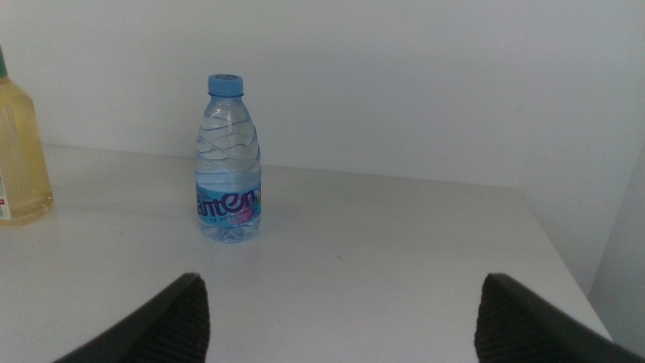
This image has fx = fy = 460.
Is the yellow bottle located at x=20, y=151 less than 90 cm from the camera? Yes
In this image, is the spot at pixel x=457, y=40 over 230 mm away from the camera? Yes
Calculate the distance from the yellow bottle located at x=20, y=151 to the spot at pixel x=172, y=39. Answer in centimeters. Around 24.5 cm
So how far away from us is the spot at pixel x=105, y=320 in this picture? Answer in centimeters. Around 36.6 cm
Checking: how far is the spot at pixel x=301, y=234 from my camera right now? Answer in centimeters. Around 50.8 cm
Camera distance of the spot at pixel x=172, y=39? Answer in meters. Around 0.617 m
